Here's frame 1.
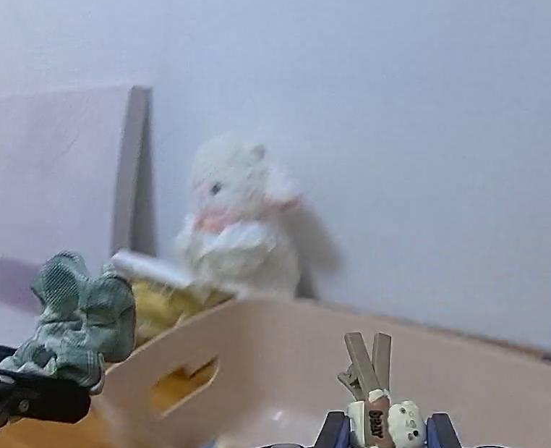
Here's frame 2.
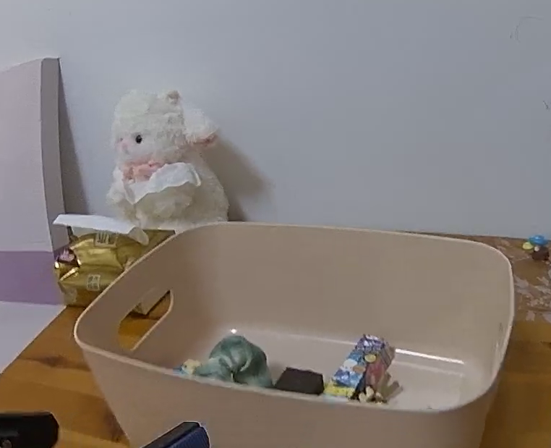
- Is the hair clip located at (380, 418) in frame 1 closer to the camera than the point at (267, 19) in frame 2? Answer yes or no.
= yes
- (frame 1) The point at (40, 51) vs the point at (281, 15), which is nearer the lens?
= point at (281, 15)
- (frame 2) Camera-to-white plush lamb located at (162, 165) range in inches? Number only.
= 26.4
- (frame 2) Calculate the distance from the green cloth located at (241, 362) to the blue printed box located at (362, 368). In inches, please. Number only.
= 3.9
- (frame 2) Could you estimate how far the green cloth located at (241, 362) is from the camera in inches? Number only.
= 16.3
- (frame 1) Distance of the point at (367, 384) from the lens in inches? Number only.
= 5.3
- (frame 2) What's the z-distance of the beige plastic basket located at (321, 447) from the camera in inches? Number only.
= 11.3
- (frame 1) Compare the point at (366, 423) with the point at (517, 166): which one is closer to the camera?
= point at (366, 423)
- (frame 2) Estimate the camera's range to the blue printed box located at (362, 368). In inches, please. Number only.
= 16.7
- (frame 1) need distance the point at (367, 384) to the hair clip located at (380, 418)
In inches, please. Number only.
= 0.4
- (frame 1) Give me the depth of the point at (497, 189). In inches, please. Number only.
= 22.7
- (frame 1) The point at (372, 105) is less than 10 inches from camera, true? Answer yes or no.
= no
